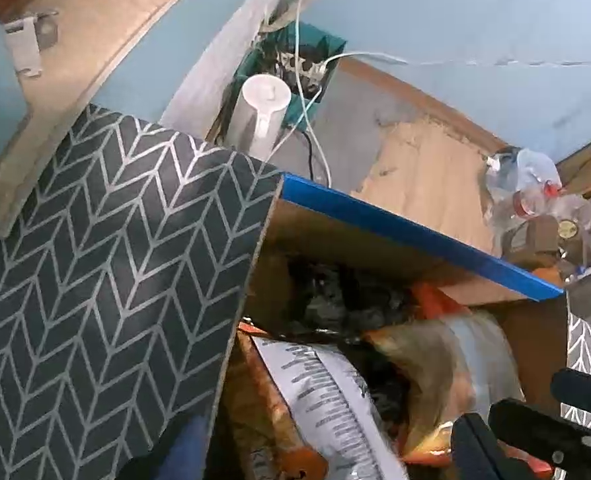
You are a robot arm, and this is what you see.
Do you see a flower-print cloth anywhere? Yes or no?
no
Where in the image do you see a black packet, and how far from the camera (in millimetres)?
x=341, y=294, 274 millimetres
